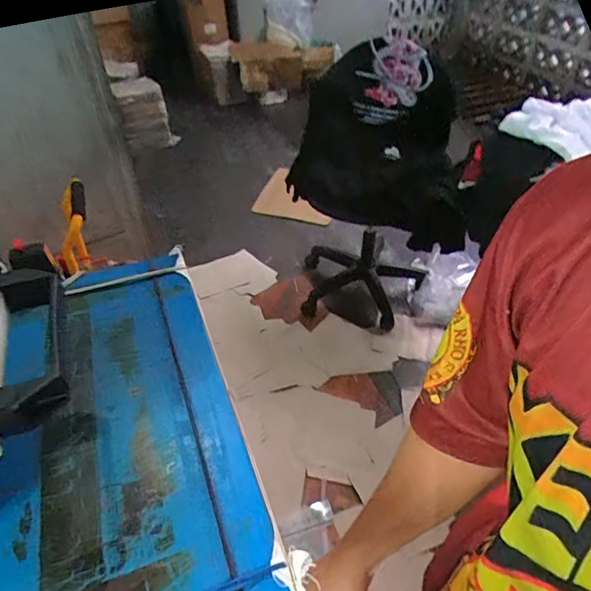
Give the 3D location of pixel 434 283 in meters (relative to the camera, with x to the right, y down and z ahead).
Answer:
(0.553, -0.049, 1.893)

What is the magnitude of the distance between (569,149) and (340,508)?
42.23 inches

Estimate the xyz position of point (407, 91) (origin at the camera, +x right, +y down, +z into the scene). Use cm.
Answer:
(39.5, -72.2, 168.2)

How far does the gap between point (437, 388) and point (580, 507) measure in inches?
7.38

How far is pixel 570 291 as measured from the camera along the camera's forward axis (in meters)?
0.253

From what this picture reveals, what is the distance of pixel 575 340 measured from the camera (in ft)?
0.814

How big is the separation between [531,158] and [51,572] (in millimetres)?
1156

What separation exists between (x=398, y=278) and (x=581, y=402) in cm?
174.3

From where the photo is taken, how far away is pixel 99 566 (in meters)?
0.317

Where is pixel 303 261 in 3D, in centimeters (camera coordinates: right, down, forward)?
(3.3, -14.8, 207.5)

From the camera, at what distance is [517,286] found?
0.290 meters

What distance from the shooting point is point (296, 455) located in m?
1.419

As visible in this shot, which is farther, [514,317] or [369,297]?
[369,297]

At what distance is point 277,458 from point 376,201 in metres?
0.953

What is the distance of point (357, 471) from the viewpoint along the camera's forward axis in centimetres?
137.9

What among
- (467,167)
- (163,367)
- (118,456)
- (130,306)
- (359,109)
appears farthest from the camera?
(359,109)

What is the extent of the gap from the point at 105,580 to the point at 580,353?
32.0 cm

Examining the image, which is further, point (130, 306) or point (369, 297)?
point (369, 297)

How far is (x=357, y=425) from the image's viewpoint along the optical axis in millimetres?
1514

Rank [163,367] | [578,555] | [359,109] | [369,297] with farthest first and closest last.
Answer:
[369,297] > [359,109] > [163,367] > [578,555]

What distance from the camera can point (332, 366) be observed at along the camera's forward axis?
1.703m

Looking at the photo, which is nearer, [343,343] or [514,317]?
[514,317]

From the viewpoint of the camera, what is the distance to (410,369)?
5.481 feet
